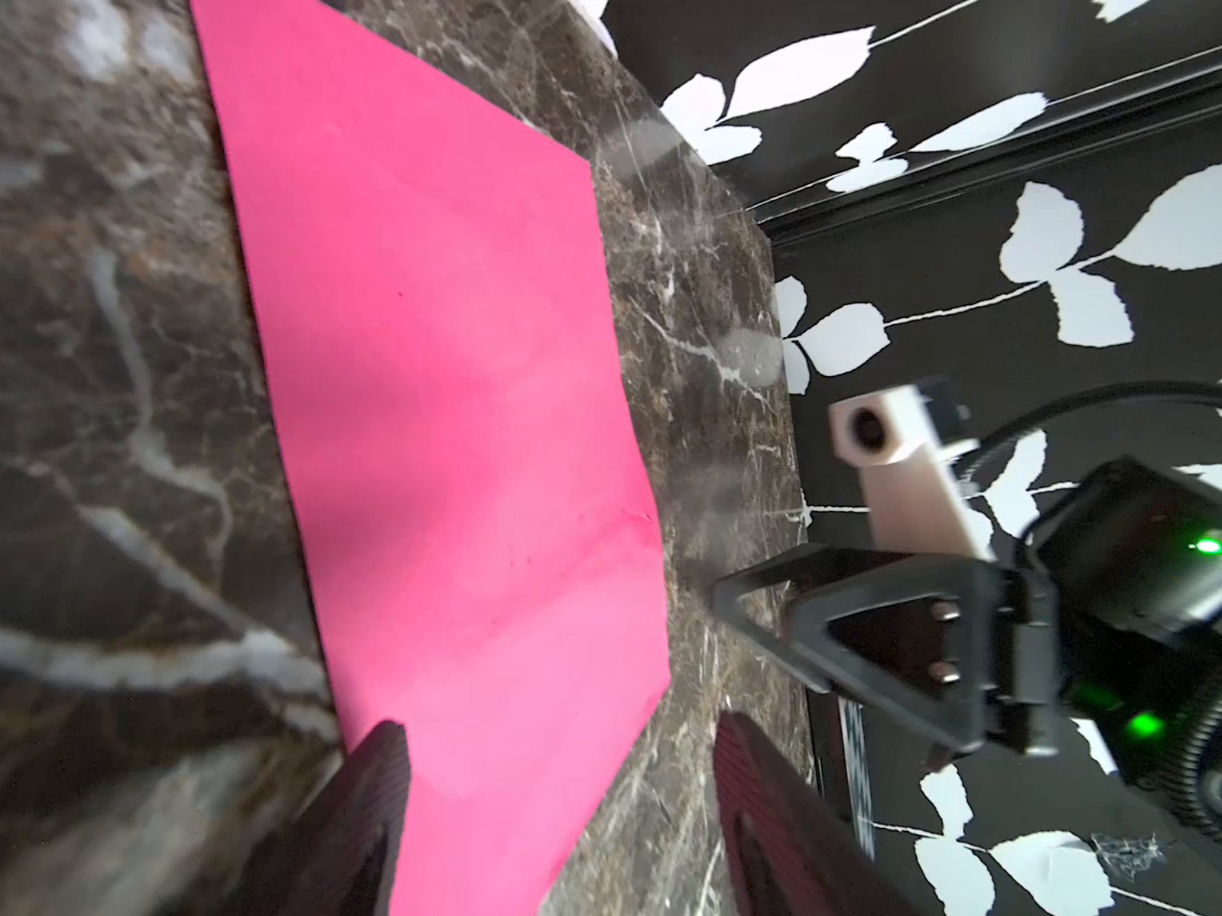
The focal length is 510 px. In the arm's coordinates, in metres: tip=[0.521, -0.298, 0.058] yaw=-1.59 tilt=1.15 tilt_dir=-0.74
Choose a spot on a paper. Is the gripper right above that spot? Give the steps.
Paper: at (469, 482)
Where the gripper would land: (423, 715)
Error right in the picture ≈ 0.008 m
Error up in the picture ≈ 0.050 m
Picture right, in the arm's axes = (cos(yaw), sin(yaw)) = (cos(-1.59), sin(-1.59)) = (-0.019, -1.000)
Picture up, in the arm's axes = (-sin(yaw), cos(yaw)) = (1.000, -0.019)
Move = error right × picture right + error up × picture up = 0.008 × (-0.019, -1.000) + 0.050 × (1.000, -0.019) = (0.050, -0.009) m
New position = tip + move = (0.521, -0.298) + (0.050, -0.009) = (0.571, -0.307) m
Length of the move = √(0.050² + (-0.009)²) = 0.051 m
Lined up (within 0.02 m)? 0.051 ≥ 0.02, so no
